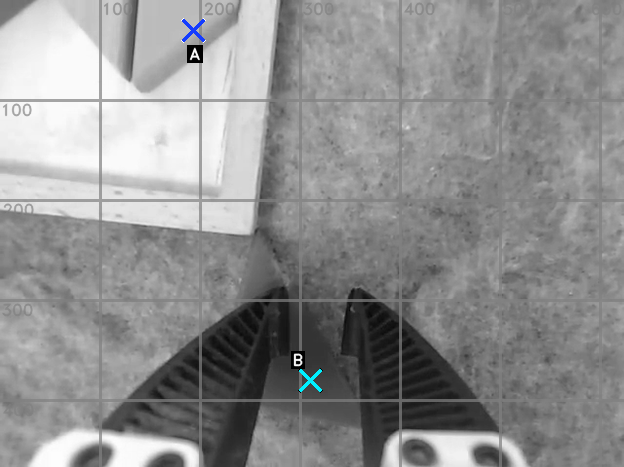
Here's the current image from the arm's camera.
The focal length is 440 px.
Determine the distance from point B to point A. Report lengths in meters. 0.105 metres
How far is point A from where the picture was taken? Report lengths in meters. 0.123 metres
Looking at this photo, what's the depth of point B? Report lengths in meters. 0.129 metres
